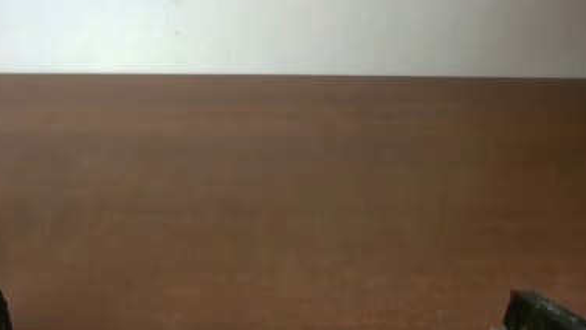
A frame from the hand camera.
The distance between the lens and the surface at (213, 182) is 42cm.
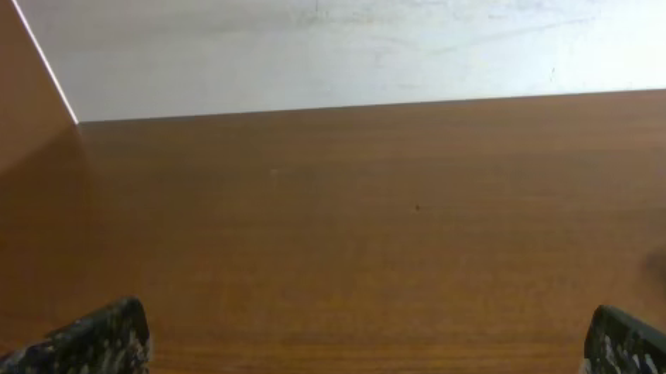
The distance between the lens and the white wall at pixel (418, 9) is 55cm.
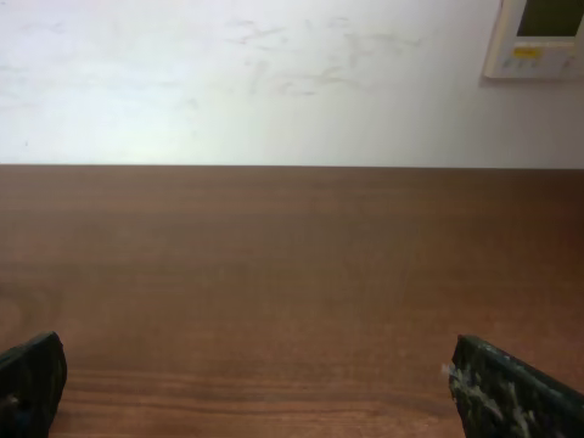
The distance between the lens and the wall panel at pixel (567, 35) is 56cm.
